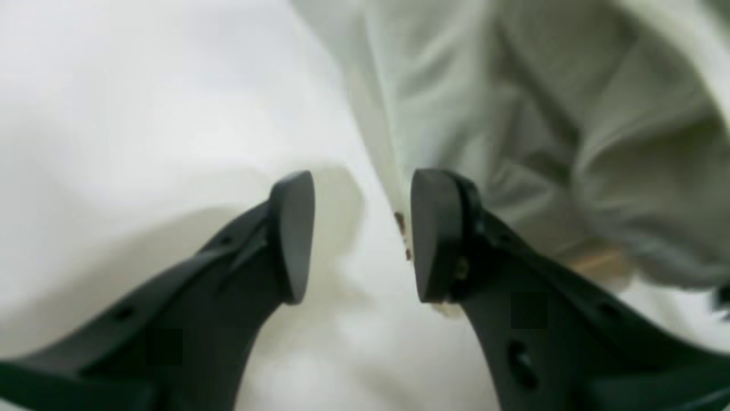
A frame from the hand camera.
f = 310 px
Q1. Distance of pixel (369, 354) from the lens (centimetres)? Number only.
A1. 14.6

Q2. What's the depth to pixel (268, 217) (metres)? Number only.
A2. 0.087

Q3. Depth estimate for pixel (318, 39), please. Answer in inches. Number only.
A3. 6.0

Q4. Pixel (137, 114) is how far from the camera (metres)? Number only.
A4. 0.146

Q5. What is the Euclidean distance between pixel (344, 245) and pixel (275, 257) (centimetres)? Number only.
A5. 6.1

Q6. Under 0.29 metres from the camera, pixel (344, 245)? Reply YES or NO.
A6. YES.

